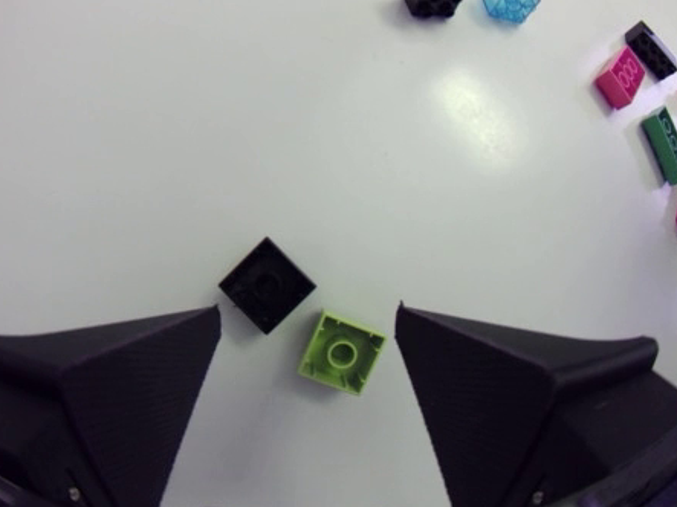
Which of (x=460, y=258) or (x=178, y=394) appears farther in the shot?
(x=460, y=258)

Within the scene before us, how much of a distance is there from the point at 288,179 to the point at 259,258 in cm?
4.7

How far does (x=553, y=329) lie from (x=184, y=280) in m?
0.22

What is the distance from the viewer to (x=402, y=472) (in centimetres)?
17.4

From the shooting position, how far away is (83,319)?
0.527 feet

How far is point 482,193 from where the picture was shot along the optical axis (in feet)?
0.60

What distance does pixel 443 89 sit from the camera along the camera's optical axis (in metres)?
0.18

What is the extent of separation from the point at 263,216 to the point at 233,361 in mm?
77

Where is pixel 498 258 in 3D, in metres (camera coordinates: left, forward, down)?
(-0.091, 0.182, 0.004)

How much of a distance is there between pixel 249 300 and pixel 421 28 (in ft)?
0.63

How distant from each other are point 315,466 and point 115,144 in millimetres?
219

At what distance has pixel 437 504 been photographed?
0.18 metres

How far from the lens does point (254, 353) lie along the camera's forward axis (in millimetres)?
169

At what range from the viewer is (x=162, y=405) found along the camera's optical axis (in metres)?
0.08

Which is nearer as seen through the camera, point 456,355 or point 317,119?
point 456,355

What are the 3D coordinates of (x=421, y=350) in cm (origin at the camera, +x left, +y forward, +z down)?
(-2.3, 9.1, 2.7)

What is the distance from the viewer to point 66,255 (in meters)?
0.16

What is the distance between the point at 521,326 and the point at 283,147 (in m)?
0.17

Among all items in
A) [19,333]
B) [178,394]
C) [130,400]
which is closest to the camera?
[130,400]

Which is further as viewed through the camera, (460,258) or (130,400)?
(460,258)

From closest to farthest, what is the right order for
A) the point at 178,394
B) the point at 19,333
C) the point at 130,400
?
the point at 130,400, the point at 178,394, the point at 19,333

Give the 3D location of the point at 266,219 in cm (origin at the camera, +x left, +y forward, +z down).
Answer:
(3.6, 17.2, -1.7)

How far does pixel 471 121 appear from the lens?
0.601ft
